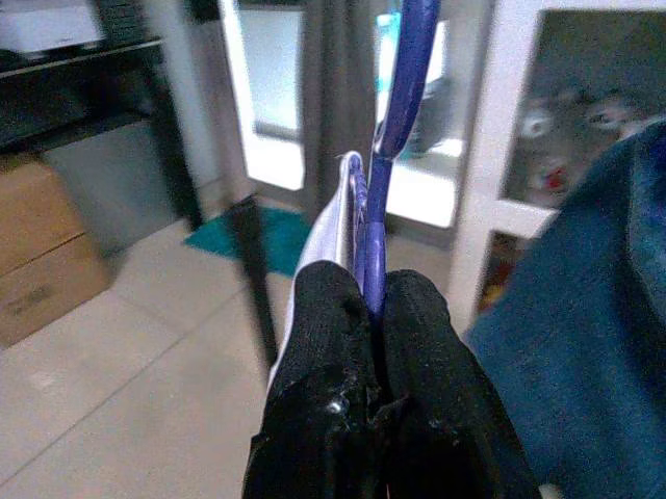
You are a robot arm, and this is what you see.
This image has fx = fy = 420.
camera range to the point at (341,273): 3.2 inches
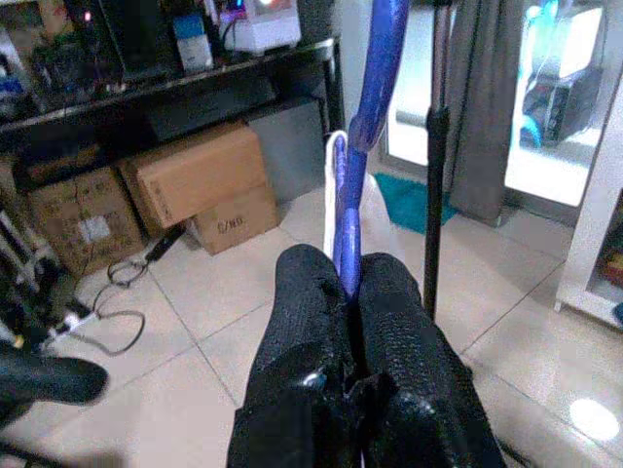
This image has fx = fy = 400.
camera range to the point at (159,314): 49.7 inches
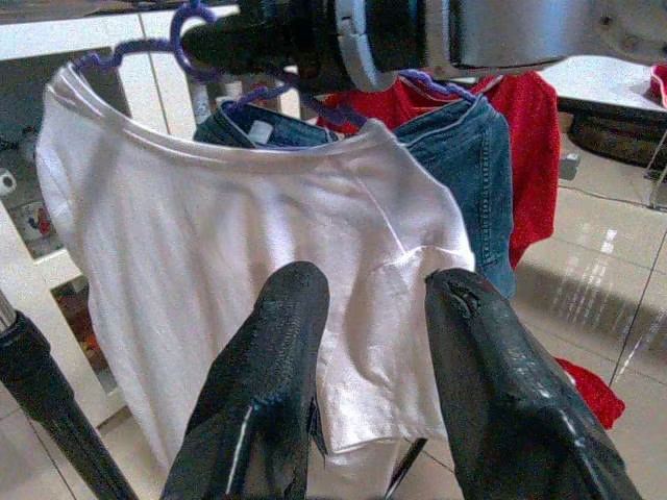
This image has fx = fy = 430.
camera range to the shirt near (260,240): 13.2 inches
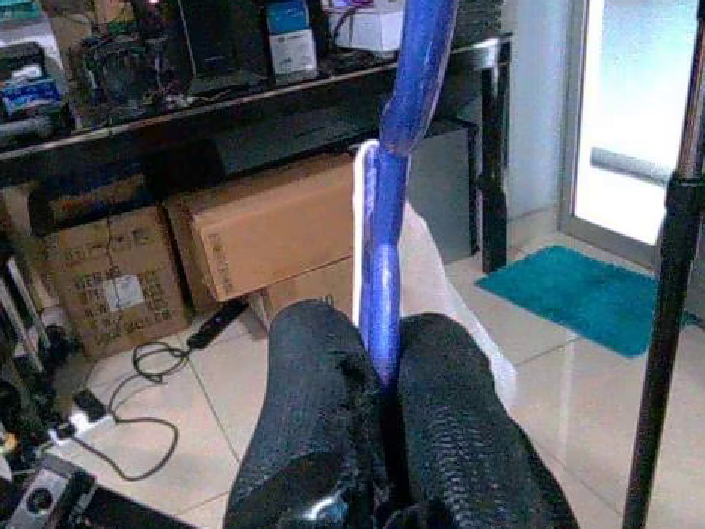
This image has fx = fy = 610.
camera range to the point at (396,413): 3.1 inches
